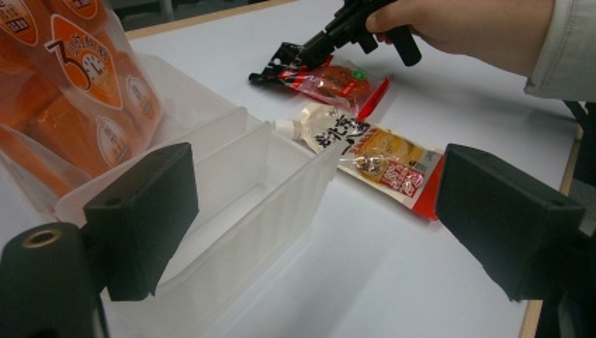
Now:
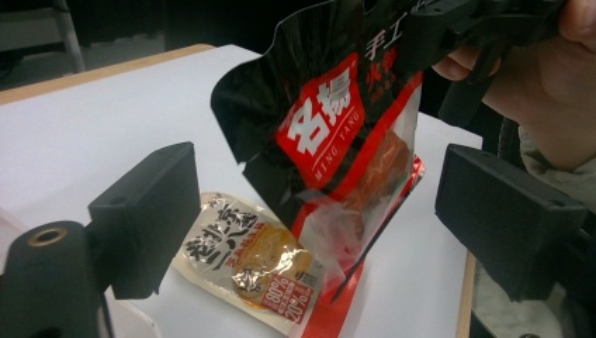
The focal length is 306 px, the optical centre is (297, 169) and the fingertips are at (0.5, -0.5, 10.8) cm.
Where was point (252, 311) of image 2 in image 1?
[372, 184]
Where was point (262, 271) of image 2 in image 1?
[380, 157]
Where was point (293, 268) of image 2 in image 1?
[406, 158]
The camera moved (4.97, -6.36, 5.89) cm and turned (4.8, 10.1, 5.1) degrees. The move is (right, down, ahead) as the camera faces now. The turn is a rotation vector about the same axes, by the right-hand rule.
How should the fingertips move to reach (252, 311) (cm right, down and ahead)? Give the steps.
Same point in image 1: (372, 184)
Lens distortion: small
With the camera's turn undone = (372, 184) rotated by (-4.8, -10.1, -5.1) degrees = (319, 205)
Disparity in y = 205 - 311 = -106 px
Pixels from centre = 205 - 169 = 36 px
Depth = (focal length * move down - pixels from centre * move ahead) / disparity = (306 * (-6.36) - 36 * 5.89) / (-106) = (-1946.16 - 212.04) / (-106) = -2158.2 / (-106) = 20.4 cm
Right of the camera ~ -3.1 cm
Down from the camera ~ 9.6 cm
From the fingertips = (right, down, depth) - fingertips = (-3.1, 9.6, 20.4) - (0.5, -0.5, 10.8) = (-3.6, 10.1, 9.6) cm
If I closed now, would that point be between the fingertips? no
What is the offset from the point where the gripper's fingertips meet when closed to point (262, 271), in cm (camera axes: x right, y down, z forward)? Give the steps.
Same point in image 1: (380, 157)
Lens distortion: small
With the camera's turn undone = (380, 157) rotated by (-4.8, -10.1, -5.1) degrees = (324, 178)
Disparity in y = 178 - 271 = -93 px
Pixels from centre = 178 - 169 = 9 px
Depth = (focal length * move down - pixels from centre * move ahead) / disparity = (306 * (-6.36) - 9 * 5.89) / (-93) = (-1946.16 - 53.01) / (-93) = -1999.17 / (-93) = 21.5 cm
Right of the camera = (x - centre x) * depth / focal length = (262 - 297) * 21.5 / 306 = -2.5 cm
Down from the camera = (y - centre y) * depth / focal length = (271 - 169) * 21.5 / 306 = 7.2 cm
From the fingertips = (right, down, depth) - fingertips = (-2.5, 7.2, 21.5) - (0.5, -0.5, 10.8) = (-3.0, 7.7, 10.7) cm
If I closed now, would that point be between the fingertips? no
